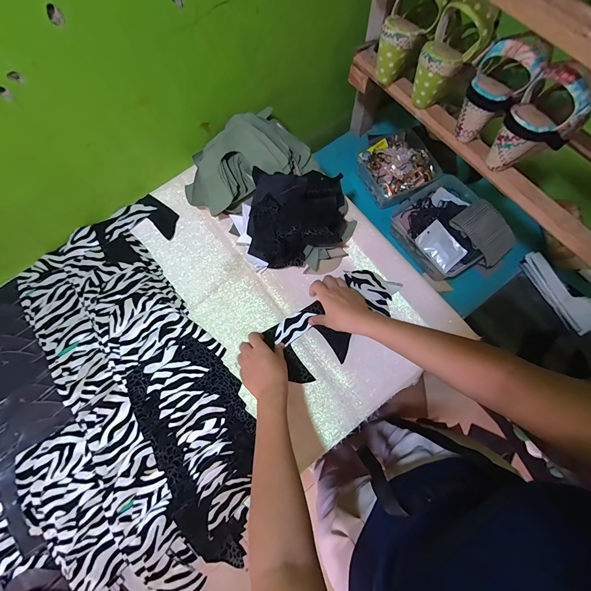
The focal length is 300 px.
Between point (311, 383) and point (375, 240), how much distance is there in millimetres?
293

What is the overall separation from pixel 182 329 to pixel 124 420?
17.1 cm

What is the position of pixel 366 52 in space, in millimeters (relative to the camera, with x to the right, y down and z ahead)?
(137, -473, 592)

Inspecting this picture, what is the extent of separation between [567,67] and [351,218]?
344 mm

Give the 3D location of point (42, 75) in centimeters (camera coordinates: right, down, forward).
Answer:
(-33.3, -29.0, 40.1)

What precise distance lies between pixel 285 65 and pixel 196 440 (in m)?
0.744

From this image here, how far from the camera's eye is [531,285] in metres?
0.698

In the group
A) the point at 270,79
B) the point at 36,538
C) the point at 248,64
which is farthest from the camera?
the point at 270,79

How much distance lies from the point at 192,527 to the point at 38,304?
0.481 m

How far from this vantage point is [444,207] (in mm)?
712

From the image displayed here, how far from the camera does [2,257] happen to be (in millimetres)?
568

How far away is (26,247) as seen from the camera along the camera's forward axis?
577 mm

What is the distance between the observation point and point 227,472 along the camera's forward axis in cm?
47.4

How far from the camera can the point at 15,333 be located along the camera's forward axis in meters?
0.547

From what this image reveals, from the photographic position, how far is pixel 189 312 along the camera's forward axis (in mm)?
570

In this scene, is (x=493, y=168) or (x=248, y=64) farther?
(x=248, y=64)

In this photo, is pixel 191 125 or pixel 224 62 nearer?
pixel 224 62

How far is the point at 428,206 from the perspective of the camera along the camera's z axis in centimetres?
72.4

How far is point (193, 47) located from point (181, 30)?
2.8cm

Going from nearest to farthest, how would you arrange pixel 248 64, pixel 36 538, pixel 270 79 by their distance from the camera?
1. pixel 36 538
2. pixel 248 64
3. pixel 270 79

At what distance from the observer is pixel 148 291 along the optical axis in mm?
572

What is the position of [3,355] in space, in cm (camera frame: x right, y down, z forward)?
(-51.5, 10.6, 53.6)

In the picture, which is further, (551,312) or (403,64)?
(551,312)
